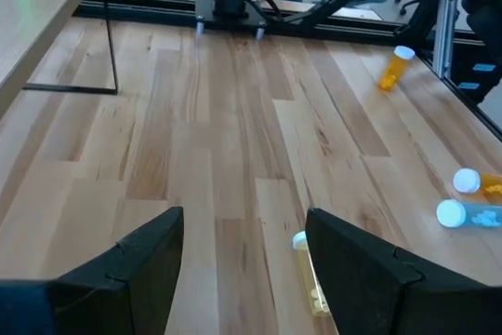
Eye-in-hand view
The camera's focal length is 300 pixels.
[request] Which side of the white cap located at column 466, row 180 do I put my fingers on to slide it closer to the gripper, right or left, in the camera view?
[reply] right
[request] Sweeping your eyes across from the left edge, would the yellow bottle located at column 403, row 54 be seen after or before the midpoint?
[reply] after
